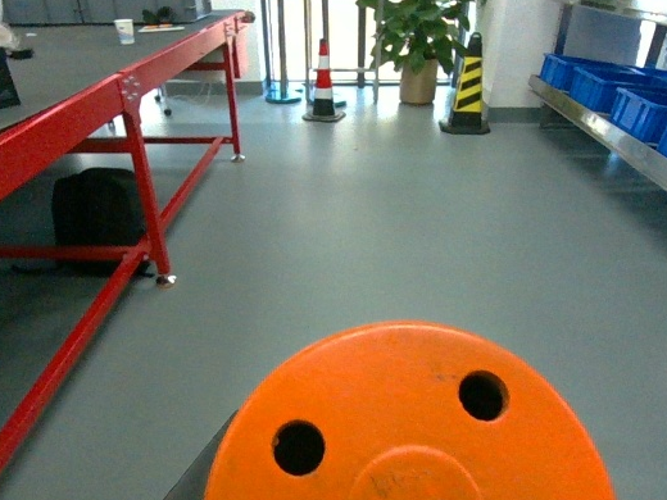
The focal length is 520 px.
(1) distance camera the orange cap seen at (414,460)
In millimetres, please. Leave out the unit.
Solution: 72
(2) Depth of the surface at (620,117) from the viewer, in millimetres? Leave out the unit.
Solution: 2654
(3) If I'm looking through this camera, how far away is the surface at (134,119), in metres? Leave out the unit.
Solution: 1.708
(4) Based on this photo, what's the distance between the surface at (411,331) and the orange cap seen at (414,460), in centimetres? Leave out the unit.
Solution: 1.9
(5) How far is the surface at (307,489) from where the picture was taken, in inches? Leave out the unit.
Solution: 2.8
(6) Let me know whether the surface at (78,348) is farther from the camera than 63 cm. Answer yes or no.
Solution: Yes
